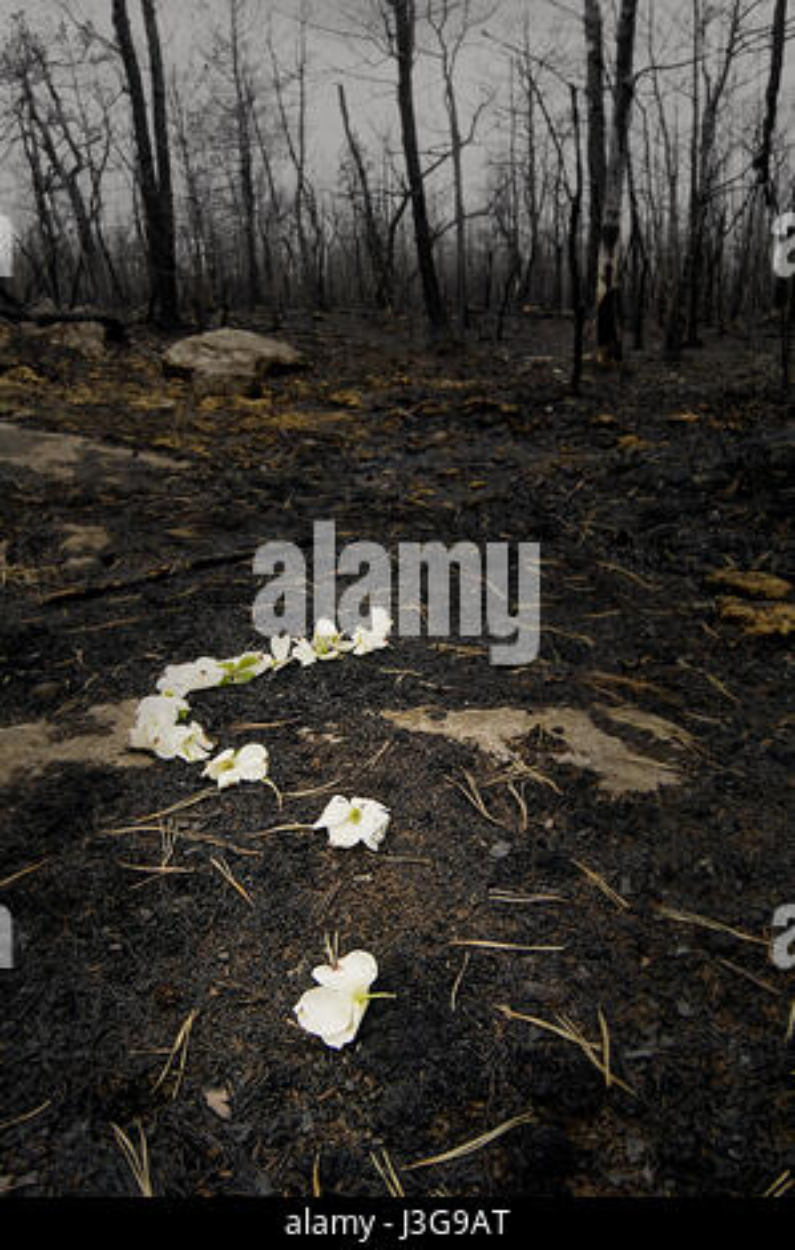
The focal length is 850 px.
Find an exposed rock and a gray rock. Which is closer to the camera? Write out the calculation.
Exposed rock: at (562, 732), depth ≈ 118.4 cm
Gray rock: at (229, 360), depth ≈ 415.8 cm
Comparison: 118.4 < 415.8
Answer: exposed rock
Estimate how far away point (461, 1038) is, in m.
0.812
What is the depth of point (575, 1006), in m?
0.833
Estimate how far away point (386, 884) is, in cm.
95.4
